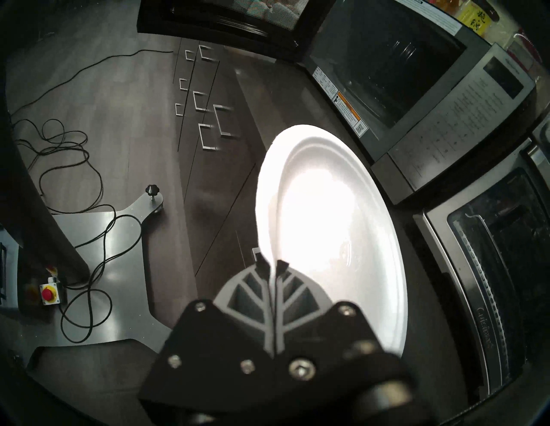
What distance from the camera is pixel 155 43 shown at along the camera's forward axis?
1.88m

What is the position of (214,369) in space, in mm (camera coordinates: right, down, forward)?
(-15, 43, 50)

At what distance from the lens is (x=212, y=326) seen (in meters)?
0.07

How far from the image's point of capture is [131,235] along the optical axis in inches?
33.15

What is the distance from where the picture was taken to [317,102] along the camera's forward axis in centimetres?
48.0

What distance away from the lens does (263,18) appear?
0.42m

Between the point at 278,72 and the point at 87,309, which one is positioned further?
the point at 87,309

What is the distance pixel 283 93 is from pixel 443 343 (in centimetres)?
52.2

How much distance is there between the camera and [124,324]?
663mm

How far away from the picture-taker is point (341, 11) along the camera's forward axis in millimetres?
439

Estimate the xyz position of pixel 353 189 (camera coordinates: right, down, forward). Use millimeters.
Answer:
(85, -20, 217)

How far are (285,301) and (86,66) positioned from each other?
7.676 feet

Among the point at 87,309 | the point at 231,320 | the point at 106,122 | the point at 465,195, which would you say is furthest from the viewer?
the point at 106,122

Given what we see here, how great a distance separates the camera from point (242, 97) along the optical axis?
36.2 cm

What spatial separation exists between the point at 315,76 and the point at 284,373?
63.0 centimetres

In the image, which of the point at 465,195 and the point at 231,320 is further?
the point at 465,195

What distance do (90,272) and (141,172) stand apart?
60.3 cm

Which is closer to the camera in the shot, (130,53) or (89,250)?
(89,250)

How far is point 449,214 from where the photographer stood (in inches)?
10.46

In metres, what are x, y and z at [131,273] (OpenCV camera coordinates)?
(-0.559, 0.258, 0.766)

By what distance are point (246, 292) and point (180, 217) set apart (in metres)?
1.07

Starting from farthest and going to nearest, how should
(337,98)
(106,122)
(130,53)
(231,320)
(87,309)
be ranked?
(130,53)
(106,122)
(87,309)
(337,98)
(231,320)

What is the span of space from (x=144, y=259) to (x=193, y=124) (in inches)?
24.48
